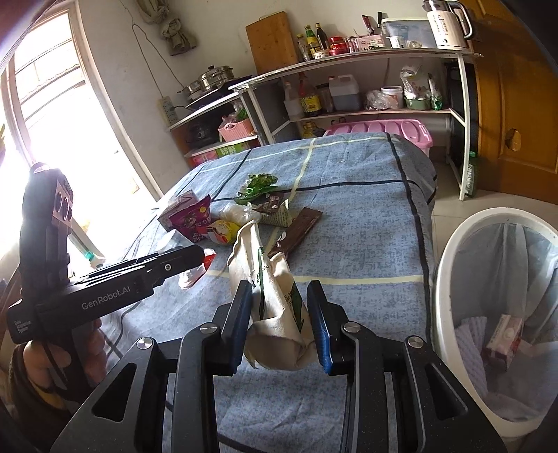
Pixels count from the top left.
The estimated distance from the bin at (450, 279) to the crushed paper cup at (276, 300) is 146mm.
The estimated distance from the surface at (353, 82) to the surface at (125, 341) is 1319mm.
The estimated distance from the surface at (212, 277) to the surface at (313, 415) is 182mm.
The estimated distance from the surface at (331, 296) to the surface at (349, 301) is 18mm.
